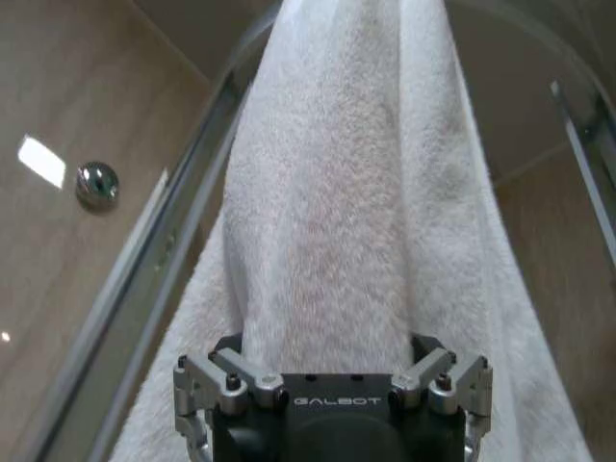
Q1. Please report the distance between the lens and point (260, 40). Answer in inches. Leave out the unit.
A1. 22.4

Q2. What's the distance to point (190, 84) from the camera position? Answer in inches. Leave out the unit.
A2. 41.5

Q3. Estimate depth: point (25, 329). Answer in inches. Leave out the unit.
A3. 24.9

